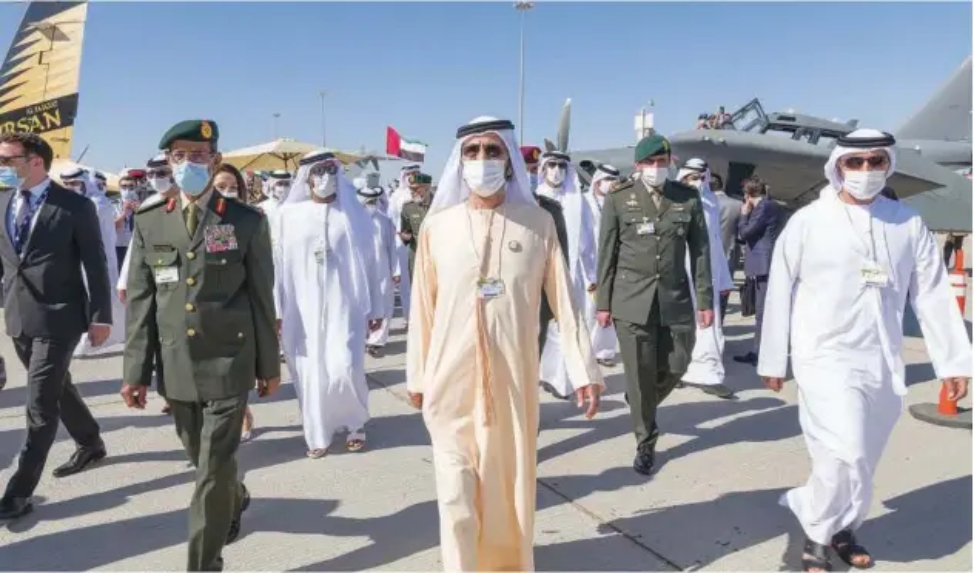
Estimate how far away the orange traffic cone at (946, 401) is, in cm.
526.2
